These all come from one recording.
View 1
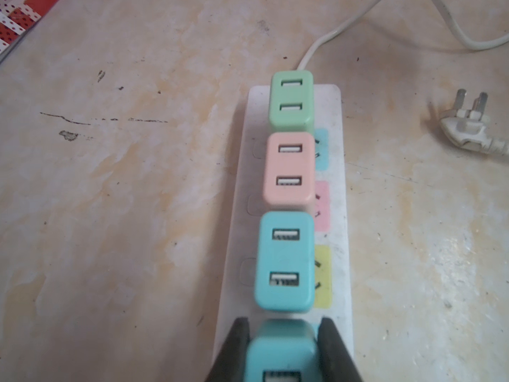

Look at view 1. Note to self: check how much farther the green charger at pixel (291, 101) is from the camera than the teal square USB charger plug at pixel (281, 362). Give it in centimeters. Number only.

5.8

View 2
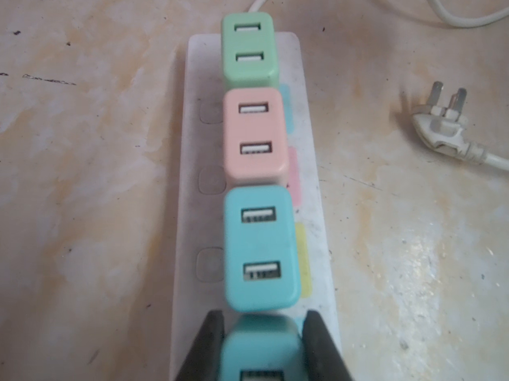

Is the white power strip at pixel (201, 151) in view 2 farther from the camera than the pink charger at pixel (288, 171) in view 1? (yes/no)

yes

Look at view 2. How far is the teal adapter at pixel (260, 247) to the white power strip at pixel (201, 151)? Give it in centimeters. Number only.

7.8

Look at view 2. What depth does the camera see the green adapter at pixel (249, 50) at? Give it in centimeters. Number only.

12.0

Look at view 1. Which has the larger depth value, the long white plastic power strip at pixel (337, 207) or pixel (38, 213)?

pixel (38, 213)

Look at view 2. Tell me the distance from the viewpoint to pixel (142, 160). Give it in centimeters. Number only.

18.9

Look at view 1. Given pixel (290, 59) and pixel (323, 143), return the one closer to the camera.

pixel (323, 143)

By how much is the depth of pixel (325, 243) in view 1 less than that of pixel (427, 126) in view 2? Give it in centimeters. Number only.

3.1

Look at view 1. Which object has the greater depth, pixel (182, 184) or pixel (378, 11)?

pixel (378, 11)

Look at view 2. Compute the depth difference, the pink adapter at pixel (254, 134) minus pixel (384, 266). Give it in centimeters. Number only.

-5.9

